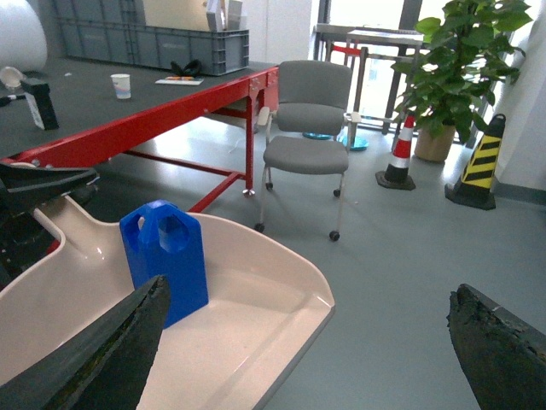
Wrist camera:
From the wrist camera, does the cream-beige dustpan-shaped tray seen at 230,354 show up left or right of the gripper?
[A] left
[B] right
A

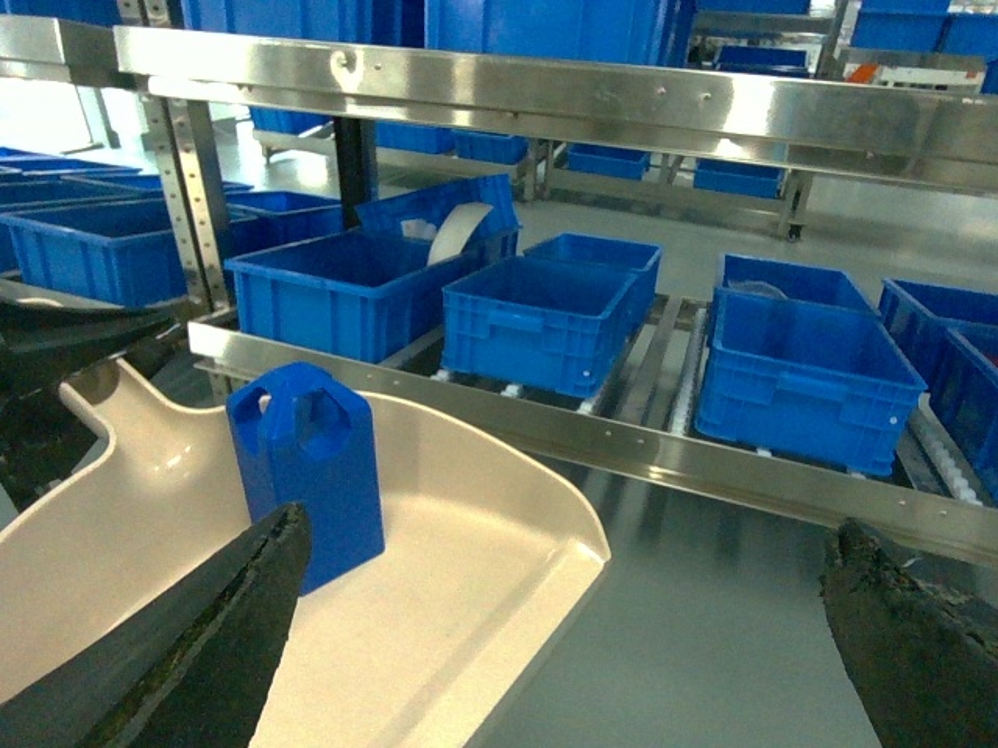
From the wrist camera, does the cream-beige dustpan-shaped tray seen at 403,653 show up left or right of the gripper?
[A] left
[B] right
A

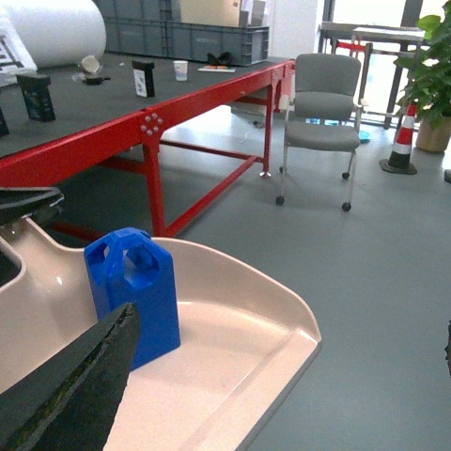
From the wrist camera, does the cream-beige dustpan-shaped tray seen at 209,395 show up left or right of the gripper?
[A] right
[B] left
B

